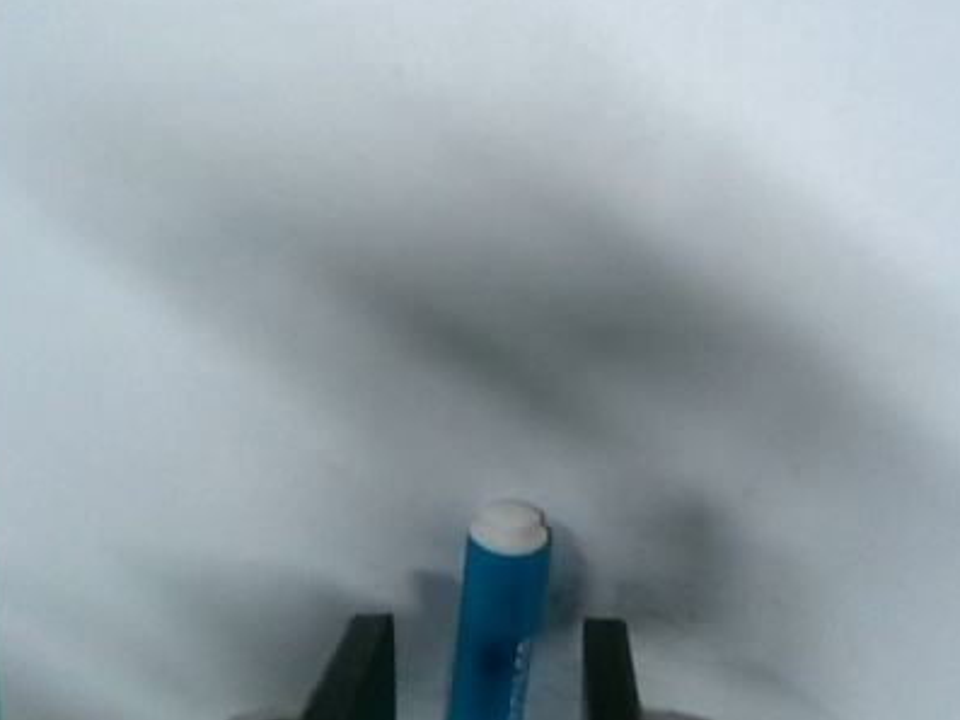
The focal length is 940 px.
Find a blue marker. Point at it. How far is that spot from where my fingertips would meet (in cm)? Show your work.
Where the fingertips would meet: at (492, 678), depth ≈ 16.4 cm
Blue marker: at (496, 684), depth ≈ 17.9 cm
Forward = object depth - fingertip depth = 17.9 - 16.4 = 1.5 cm
Right of the fingertips ≈ 0.0 cm
Down from the fingertips ≈ 0.7 cm
Distance = √(forward² + right² + down²) = √(1.5² + 0.0² + 0.7²) = 1.7 cm
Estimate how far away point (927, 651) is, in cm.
19.2
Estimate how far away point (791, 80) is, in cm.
17.3
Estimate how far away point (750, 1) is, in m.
0.170
